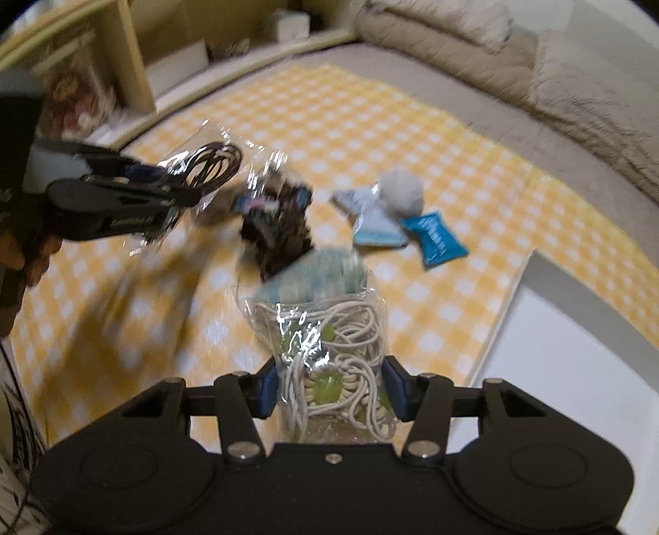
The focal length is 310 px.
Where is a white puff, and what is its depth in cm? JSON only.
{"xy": [401, 190], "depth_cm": 33.0}
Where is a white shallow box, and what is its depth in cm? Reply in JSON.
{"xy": [559, 342], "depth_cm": 26.4}
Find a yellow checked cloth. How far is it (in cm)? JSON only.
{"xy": [111, 324], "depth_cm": 25.1}
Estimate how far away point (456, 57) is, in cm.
58.0
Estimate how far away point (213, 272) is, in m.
0.293
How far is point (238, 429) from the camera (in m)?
0.063
